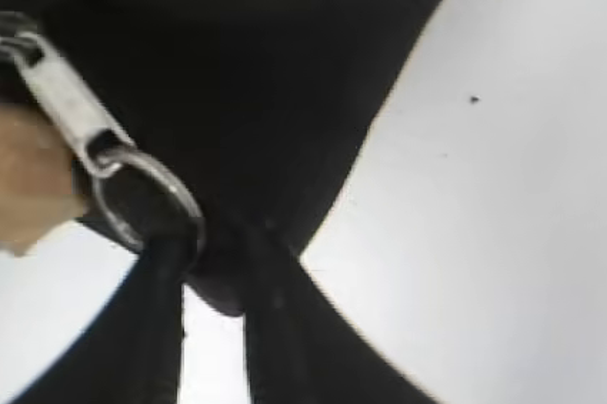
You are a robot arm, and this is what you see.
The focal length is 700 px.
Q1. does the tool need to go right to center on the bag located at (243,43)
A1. yes

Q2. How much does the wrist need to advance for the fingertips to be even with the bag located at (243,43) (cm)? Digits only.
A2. 15.7

